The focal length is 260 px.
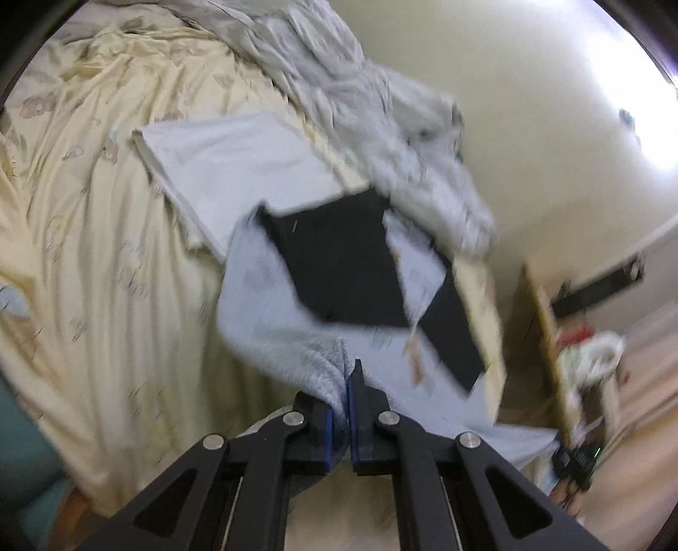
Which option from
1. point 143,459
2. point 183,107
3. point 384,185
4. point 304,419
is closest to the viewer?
point 304,419

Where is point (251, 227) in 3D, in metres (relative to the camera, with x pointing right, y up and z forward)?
(-0.111, 0.082, 0.317)

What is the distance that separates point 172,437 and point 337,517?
207mm

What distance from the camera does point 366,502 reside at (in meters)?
0.256

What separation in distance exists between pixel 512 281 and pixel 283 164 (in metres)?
1.310

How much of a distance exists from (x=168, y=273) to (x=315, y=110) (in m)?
0.611

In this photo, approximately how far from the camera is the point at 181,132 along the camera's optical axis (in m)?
0.284

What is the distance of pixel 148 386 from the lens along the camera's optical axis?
6.44 inches

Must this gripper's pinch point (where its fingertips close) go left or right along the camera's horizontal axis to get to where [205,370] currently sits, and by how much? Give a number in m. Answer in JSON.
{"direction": "left", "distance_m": 0.121}

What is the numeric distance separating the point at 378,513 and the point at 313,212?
0.464 meters

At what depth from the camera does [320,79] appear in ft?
2.004

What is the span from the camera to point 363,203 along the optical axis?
1.691 feet

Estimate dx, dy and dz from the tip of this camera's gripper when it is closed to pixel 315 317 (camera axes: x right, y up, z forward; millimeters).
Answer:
(-30, 2, 203)

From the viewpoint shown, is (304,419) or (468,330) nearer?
(304,419)

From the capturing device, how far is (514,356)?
4.198ft

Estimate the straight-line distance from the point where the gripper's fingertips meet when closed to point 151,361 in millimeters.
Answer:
164

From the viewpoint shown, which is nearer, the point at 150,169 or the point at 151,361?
the point at 151,361

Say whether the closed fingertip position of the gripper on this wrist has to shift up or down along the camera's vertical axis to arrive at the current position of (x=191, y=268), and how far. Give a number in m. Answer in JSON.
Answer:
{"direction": "up", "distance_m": 0.059}

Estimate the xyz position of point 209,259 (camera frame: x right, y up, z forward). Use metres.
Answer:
(-0.138, 0.035, 0.256)

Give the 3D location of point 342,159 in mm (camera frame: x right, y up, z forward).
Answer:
(9, 333, 599)

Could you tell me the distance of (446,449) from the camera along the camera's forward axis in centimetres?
6.5

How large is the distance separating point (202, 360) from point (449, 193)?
799mm

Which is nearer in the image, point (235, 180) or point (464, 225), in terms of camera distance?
point (235, 180)

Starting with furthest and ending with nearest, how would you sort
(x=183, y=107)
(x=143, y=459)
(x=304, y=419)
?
(x=183, y=107) > (x=143, y=459) > (x=304, y=419)

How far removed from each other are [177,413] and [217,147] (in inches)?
14.26

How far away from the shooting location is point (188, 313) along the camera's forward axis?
217 millimetres

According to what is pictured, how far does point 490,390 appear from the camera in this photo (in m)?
0.625
